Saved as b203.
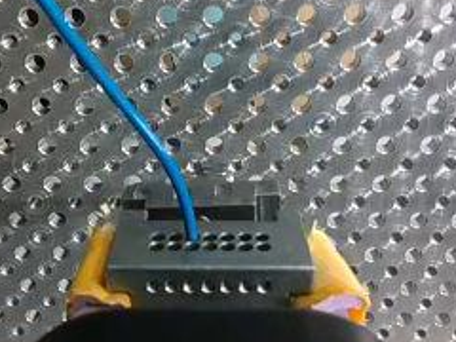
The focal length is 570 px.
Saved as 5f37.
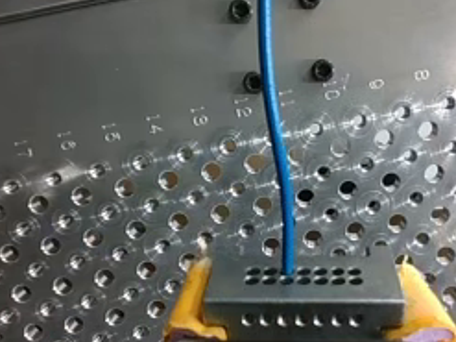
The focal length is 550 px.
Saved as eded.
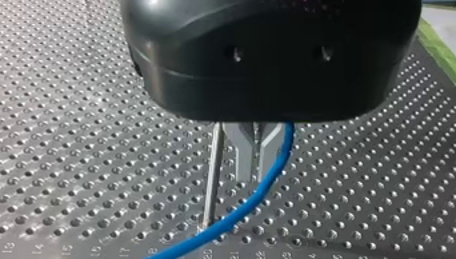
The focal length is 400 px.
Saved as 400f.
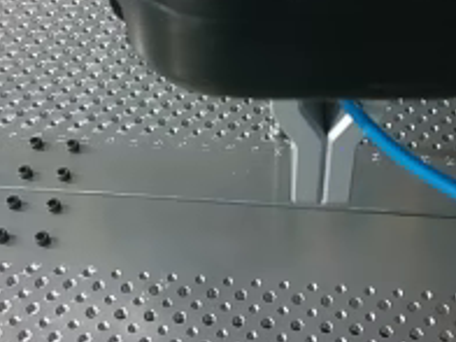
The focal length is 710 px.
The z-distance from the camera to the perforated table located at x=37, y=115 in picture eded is 405 mm.
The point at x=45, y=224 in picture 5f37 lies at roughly 268 mm from the camera.
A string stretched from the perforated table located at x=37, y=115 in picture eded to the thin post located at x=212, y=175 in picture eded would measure 224 mm.
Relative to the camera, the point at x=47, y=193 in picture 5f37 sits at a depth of 265 mm.
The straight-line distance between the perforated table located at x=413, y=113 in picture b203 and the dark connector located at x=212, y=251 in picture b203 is 178 mm.
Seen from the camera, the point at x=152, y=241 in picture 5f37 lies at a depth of 264 mm.
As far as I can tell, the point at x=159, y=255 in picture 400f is 518 mm from the camera.
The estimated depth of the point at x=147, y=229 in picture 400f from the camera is 533 mm.
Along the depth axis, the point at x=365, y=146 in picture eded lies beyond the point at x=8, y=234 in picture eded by 137 mm.
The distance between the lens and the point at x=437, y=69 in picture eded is 601 mm.
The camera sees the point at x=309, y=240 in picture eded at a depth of 315 mm.
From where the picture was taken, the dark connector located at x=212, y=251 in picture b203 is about 117 mm away.
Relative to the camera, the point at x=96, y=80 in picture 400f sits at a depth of 634 mm.
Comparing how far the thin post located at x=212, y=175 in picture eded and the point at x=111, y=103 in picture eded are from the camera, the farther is the point at x=111, y=103 in picture eded.
